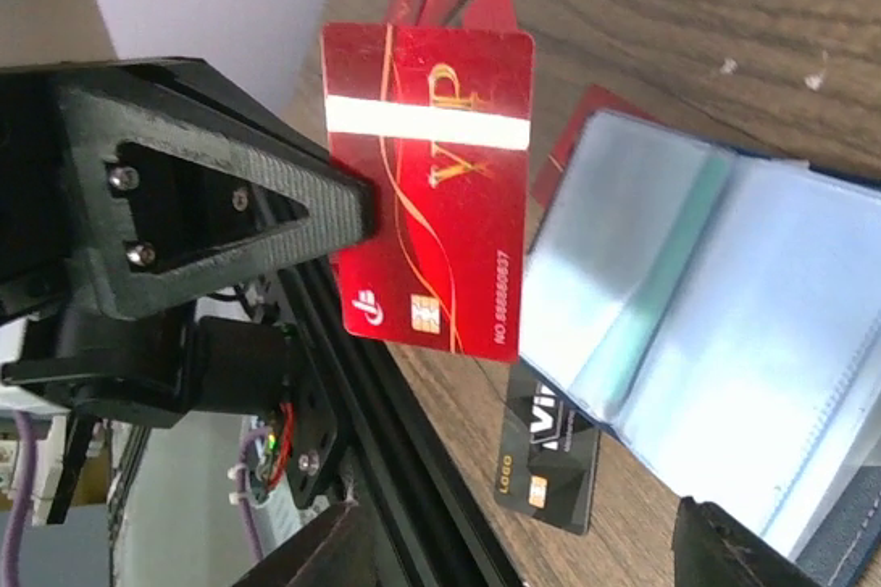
Cropping away the upper part of the picture bit by bit, which of the red VIP credit card at <428, 104> or the black card at <551, 442> is the last to remain?

The black card

Would a camera move just long enough to touch the red VIP credit card at <428, 104> be too short to touch the black card at <551, 442>?

Yes

Leaving out the nearer of the black card at <551, 442> and the red VIP credit card at <428, 104> to the camera, is the red VIP credit card at <428, 104> the one left?

No

